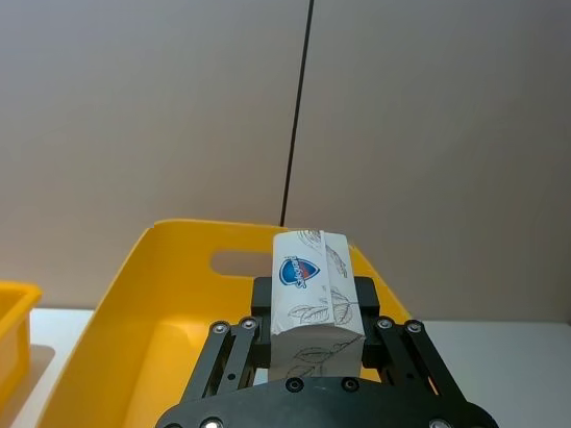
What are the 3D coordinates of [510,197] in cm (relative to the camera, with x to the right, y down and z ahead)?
(27.4, -2.0, 49.3)

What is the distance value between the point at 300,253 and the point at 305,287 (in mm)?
18

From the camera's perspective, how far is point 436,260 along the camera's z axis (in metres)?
0.507

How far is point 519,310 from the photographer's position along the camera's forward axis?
55.4cm

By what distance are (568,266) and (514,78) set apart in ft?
0.889

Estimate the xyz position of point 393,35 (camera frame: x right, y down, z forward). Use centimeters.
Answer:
(10.9, -18.1, 41.1)

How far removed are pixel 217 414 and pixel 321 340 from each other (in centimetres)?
4.5

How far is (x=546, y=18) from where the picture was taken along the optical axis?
1.408ft

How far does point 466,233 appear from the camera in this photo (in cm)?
50.0

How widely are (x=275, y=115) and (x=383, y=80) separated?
0.391 ft

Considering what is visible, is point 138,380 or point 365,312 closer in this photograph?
point 365,312

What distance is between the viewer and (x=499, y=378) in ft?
1.437

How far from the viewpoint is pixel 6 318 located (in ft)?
0.986

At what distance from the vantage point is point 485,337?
1.680ft

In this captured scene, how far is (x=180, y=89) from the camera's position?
0.395m

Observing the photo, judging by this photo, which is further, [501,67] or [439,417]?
[501,67]

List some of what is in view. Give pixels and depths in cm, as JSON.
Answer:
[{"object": "carton", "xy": [311, 290], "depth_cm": 15.2}]

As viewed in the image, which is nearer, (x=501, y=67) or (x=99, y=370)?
(x=99, y=370)
